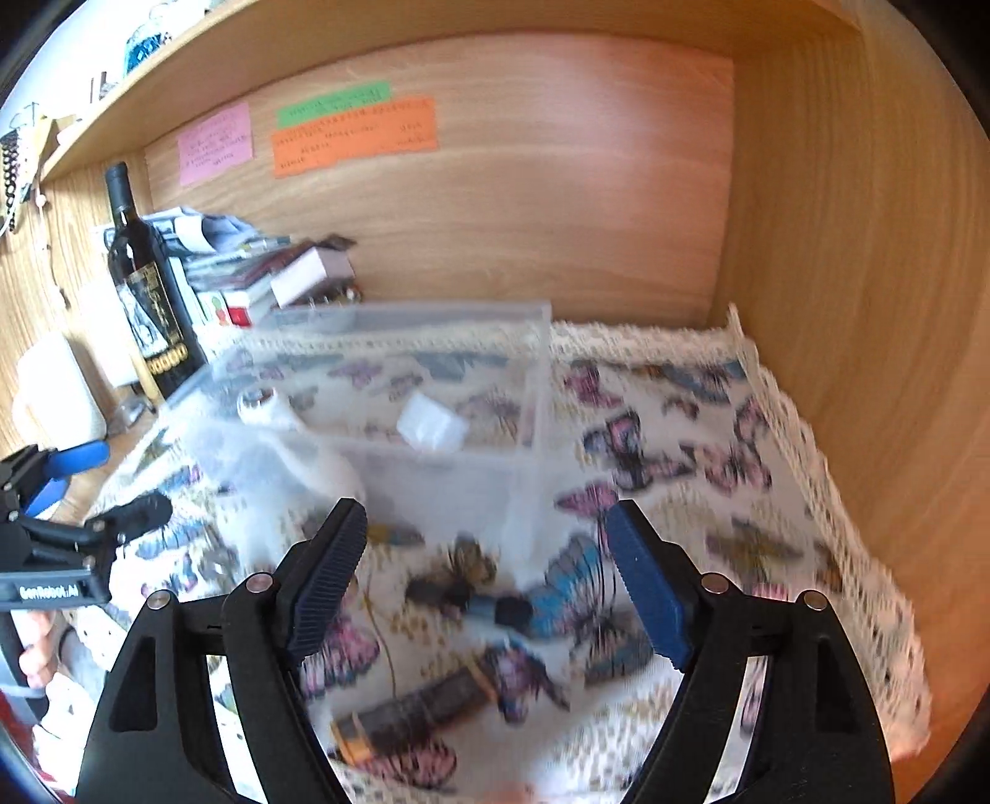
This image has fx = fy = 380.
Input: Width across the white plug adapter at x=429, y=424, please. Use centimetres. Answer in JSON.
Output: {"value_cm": 3.1}
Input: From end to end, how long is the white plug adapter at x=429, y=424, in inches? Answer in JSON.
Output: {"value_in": 1.8}
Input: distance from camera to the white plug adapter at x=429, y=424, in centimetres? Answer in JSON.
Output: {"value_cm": 22.9}
